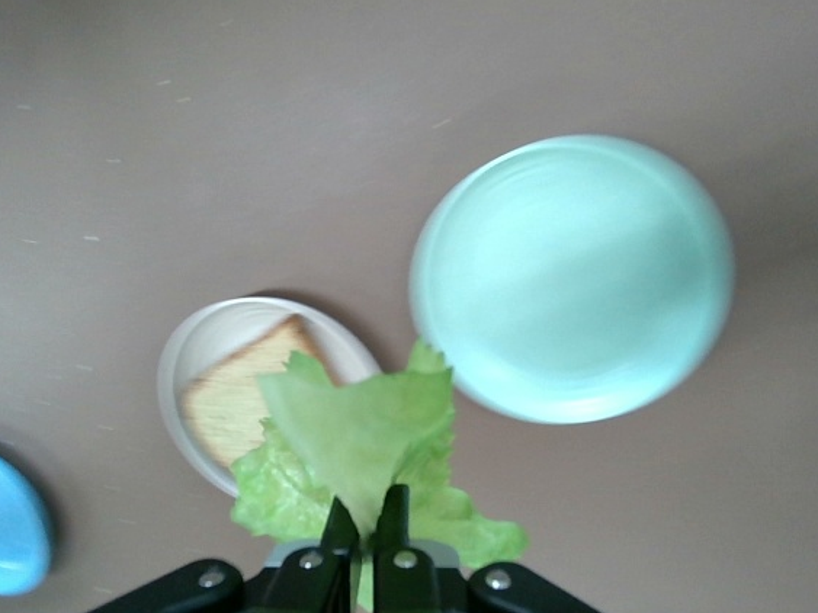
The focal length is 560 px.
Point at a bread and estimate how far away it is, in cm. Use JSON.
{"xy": [223, 406], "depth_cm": 47.5}
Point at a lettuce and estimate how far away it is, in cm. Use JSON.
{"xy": [347, 442], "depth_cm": 14.1}
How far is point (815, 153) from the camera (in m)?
0.34
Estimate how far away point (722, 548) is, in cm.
44.3
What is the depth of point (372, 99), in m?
0.39
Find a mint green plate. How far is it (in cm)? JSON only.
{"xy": [574, 268], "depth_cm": 39.0}
